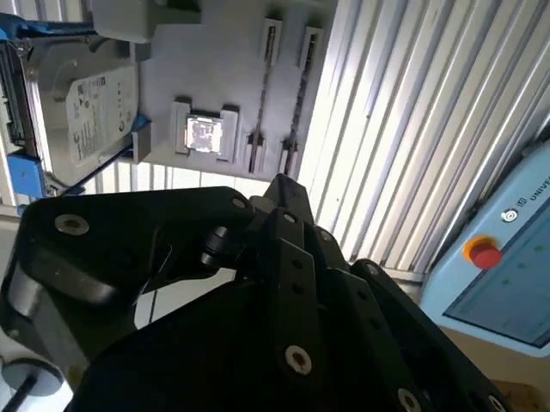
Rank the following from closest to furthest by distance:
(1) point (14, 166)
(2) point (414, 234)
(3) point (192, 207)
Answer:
(3) point (192, 207) → (1) point (14, 166) → (2) point (414, 234)

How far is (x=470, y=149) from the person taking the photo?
0.359 m

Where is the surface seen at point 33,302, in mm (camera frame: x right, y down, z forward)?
(-49, 20, 69)

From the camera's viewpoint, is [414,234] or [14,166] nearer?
[14,166]

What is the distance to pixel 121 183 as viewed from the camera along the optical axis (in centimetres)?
38.6

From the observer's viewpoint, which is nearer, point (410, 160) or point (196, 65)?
point (196, 65)

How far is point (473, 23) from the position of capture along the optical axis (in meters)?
0.302

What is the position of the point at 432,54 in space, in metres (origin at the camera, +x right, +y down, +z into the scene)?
(0.148, -0.141, 0.315)

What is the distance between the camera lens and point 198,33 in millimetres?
303

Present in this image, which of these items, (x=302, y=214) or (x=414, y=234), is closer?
(x=302, y=214)

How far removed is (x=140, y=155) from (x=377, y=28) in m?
0.251

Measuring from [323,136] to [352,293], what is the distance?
0.284 m

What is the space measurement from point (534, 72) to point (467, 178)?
11.7 cm

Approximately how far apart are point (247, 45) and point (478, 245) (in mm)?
320

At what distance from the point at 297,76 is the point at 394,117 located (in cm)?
10.8

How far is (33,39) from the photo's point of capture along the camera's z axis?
0.604 ft

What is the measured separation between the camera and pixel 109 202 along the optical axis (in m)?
0.085

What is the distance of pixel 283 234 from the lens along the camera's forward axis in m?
0.106

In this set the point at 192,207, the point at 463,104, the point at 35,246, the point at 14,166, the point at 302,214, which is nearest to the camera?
the point at 35,246

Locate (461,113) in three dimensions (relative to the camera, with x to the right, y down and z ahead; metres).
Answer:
(0.189, -0.093, 0.341)

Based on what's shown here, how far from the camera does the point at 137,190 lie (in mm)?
400

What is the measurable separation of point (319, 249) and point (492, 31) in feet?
1.033

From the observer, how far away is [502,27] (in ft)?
0.994
